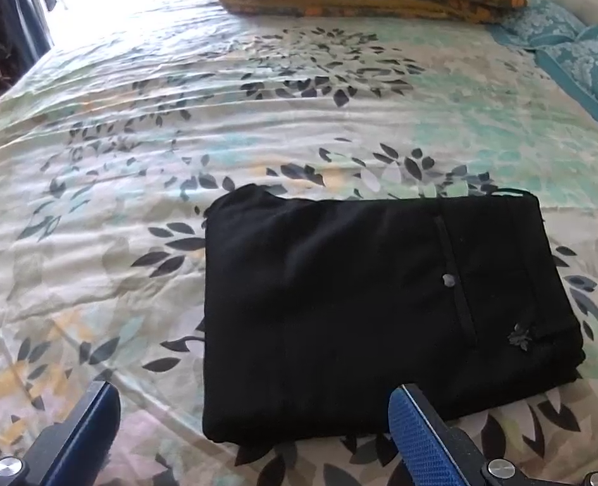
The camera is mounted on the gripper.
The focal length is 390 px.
The picture puts the black pants at [384, 312] at a depth of 11.1 inches.
The floral bedspread at [104, 191] appears at a camera distance of 18.2 inches.
The surface at [143, 457] appears at a camera distance of 9.2 inches.
Comparing the surface at [210, 9] and the surface at [383, 47], the smaller distance from the camera belongs to the surface at [383, 47].
